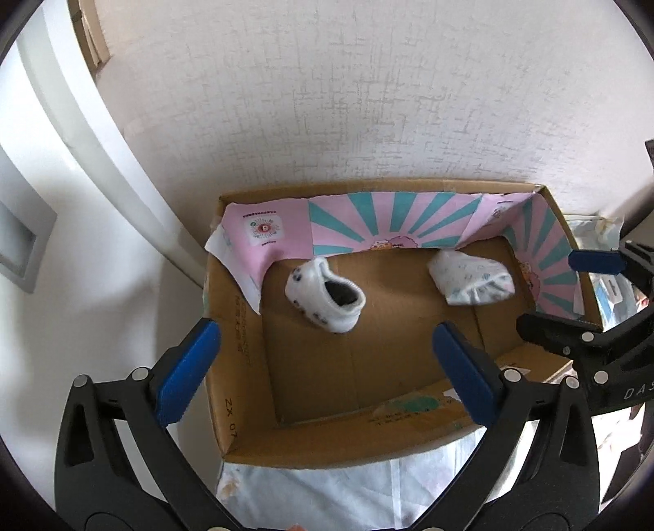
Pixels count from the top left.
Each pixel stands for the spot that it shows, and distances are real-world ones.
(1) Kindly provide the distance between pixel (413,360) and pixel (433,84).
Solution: Looks like 20.4cm.
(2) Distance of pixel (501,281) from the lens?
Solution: Somewhere near 19.4cm.
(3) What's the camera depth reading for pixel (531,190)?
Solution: The depth is 17.0cm.
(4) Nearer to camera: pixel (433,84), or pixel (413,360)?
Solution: Closer: pixel (433,84)
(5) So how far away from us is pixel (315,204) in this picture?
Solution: Close to 17.4cm.
